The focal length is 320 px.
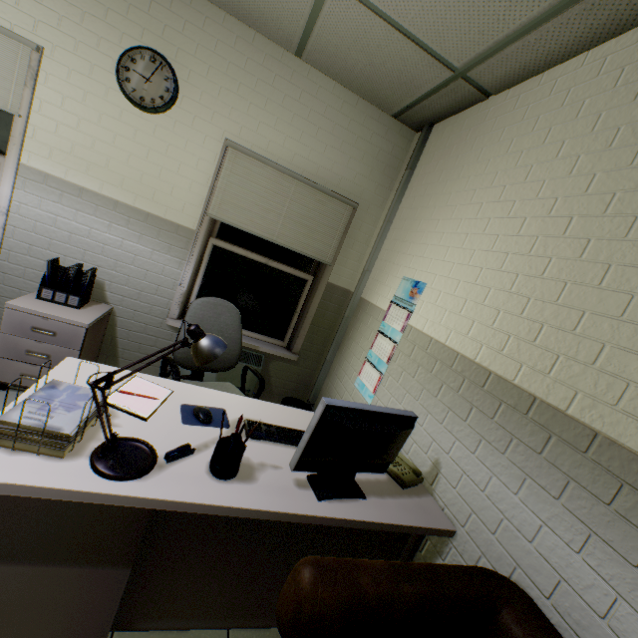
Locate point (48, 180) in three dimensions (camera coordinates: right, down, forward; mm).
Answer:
(-2166, -1105, 2553)

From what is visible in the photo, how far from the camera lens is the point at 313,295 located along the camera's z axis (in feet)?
11.1

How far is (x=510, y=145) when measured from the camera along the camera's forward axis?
6.40 feet

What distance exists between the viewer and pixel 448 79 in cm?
228

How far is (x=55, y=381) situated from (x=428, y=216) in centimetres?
252

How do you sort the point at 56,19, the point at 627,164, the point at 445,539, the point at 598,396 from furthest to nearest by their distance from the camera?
1. the point at 56,19
2. the point at 445,539
3. the point at 627,164
4. the point at 598,396

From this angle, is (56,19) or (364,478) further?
(56,19)

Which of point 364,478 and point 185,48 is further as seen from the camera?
point 185,48

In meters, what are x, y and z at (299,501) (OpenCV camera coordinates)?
(-0.08, 0.73, 1.28)

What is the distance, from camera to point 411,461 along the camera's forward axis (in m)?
1.89

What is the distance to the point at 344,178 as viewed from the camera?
3.14 metres

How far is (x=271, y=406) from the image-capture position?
6.30ft

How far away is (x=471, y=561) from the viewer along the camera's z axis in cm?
139

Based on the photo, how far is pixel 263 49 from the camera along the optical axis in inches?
105

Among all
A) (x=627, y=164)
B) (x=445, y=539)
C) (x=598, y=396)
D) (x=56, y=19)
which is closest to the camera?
(x=598, y=396)

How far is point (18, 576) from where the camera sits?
1.06m

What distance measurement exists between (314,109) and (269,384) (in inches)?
109

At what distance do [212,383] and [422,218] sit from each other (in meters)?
2.14

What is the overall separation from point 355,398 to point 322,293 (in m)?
1.20

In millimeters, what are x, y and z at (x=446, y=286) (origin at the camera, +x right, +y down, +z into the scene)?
(832, -212, 2088)

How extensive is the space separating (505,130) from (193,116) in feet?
7.83

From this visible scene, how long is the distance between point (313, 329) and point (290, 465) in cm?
223
